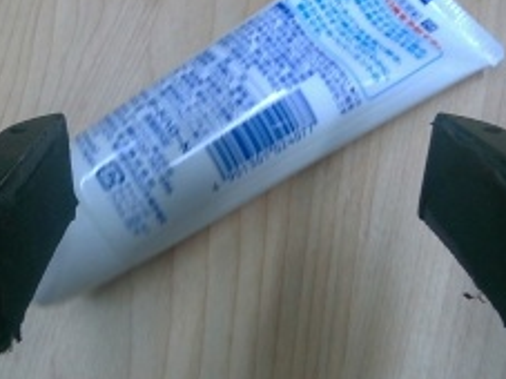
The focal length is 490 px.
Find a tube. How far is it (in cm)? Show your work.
Position in the image: (362, 41)
Edge pixels: (202, 52), (276, 184)
Size in pixels = sqrt((276 - 202)**2 + (184 - 52)**2) = 151 px
True size ~ 4.4 cm
Distance = focal length * true size / size in pixels = 490 * 4.4 / 151 = 14.3 cm
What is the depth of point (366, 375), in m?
0.14
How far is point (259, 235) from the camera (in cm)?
15.1
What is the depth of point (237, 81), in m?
0.13
